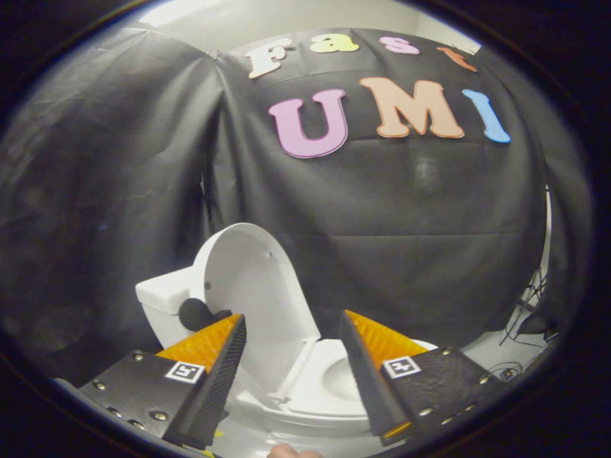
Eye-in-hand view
Give me the depth of the tank near <160, 299>. I need it in millimetres. Number only.
Answer:
218
Depth ordering question: the spot at <249, 122> in front of the spot at <461, 213> relative to the camera?
Answer:
no
Give me the depth of the spot at <157, 302>. I need it in millimetres. Number only.
Answer:
221
How far off is the spot at <395, 178> from whoever took this picture? I need it in millimetres. Number only.
Answer:
669
How far back from the lens is the spot at <126, 180>? I need it in millimetres. Number only.
Answer:
446
Please tell me the depth of the spot at <407, 166> as seen from the camera. I need it in millimetres. Number only.
Answer:
647
